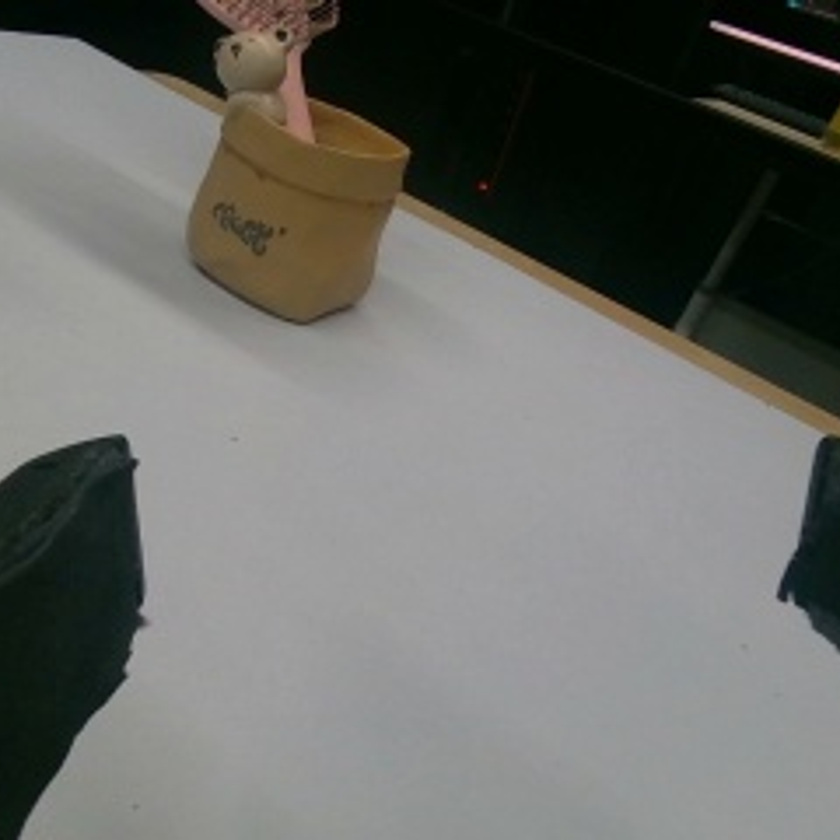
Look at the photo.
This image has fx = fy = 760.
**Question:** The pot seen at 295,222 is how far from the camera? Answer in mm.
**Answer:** approx. 305 millimetres

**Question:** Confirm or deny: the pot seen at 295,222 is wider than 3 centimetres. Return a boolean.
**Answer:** true

